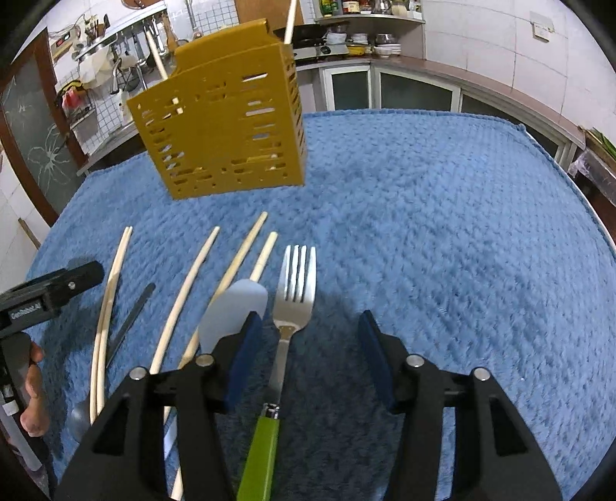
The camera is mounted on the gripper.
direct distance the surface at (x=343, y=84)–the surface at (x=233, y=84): 114.2 cm
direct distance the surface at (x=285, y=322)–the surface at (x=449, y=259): 11.7 cm
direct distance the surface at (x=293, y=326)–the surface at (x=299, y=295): 2.0 cm
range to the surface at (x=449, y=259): 14.4 cm
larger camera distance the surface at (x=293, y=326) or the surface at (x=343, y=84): the surface at (x=343, y=84)
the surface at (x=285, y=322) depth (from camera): 12.8 cm
